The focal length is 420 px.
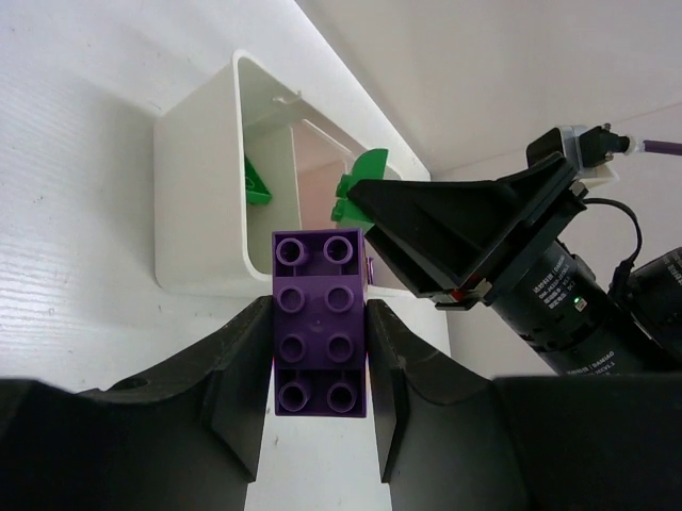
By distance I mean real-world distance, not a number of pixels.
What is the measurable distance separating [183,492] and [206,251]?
18.3 centimetres

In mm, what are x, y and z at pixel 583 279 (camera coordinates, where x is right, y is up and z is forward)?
(142, -11, 244)

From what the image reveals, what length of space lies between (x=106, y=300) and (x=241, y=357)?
0.613 ft

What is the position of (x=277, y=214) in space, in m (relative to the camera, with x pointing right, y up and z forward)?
(-0.051, 0.036, 0.322)

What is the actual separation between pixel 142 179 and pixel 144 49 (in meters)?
0.10

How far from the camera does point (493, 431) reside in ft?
0.14

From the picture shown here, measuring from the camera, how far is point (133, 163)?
0.28m

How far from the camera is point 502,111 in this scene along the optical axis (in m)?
0.78

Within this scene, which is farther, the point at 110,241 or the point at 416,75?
the point at 416,75

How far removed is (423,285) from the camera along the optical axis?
0.27m

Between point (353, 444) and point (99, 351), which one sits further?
point (353, 444)

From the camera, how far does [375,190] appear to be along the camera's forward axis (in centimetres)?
23.4

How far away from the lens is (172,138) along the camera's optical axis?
27.4cm

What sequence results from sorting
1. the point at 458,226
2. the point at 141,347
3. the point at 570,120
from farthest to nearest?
the point at 570,120 → the point at 141,347 → the point at 458,226

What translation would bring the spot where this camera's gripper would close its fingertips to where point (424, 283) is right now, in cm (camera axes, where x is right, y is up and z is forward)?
(5.9, 0.2, 12.3)

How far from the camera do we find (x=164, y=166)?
0.907 ft

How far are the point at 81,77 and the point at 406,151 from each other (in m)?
0.65

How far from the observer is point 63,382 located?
0.21 metres

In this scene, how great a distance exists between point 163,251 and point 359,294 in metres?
0.18

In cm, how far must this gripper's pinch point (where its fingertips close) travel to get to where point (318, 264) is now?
1.6

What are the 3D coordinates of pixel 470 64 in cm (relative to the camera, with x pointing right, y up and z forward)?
(20.5, 31.8, 66.6)

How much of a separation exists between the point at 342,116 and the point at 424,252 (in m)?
0.42

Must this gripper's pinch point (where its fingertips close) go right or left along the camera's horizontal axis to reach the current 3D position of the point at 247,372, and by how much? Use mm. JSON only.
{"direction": "left", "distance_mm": 18}

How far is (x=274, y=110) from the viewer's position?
1.008ft

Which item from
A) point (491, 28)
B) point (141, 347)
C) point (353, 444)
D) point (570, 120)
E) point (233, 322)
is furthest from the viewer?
point (570, 120)

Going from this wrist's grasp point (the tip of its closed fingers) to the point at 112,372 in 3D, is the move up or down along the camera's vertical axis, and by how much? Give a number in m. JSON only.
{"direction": "down", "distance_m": 0.048}

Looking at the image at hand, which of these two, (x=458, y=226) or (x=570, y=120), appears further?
(x=570, y=120)
